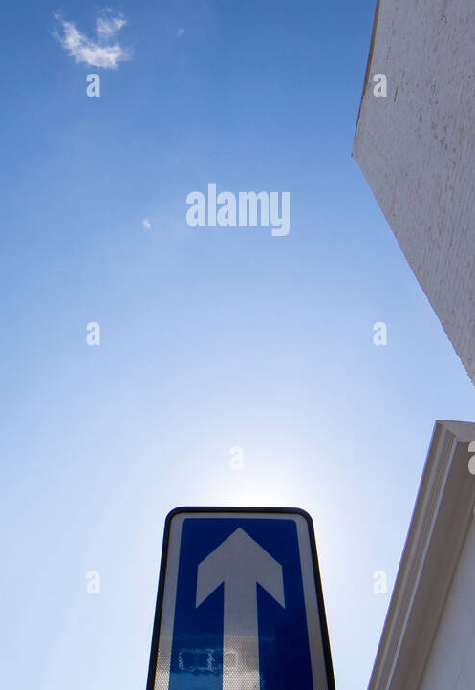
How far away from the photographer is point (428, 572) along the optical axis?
26.9ft

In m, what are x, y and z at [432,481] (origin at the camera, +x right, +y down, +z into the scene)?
(2.35, 1.57, 7.90)

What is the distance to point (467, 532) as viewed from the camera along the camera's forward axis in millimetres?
7722

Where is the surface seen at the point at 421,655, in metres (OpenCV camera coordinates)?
(2.41, 3.95, 8.91)

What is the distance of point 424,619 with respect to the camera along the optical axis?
8607mm

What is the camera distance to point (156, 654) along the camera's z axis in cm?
170

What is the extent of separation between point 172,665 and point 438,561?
280 inches

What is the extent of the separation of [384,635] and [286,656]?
8.54m

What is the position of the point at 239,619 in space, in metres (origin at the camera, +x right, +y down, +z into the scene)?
(0.01, 0.73, 1.85)

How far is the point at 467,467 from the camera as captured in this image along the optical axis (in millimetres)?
7424

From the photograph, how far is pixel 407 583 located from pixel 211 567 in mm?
7425

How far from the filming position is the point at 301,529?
2175 millimetres

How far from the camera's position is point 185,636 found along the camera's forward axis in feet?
5.88

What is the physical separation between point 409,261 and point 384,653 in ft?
19.2

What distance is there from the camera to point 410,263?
10574 millimetres

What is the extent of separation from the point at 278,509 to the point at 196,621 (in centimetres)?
51

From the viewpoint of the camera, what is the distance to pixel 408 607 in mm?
8634
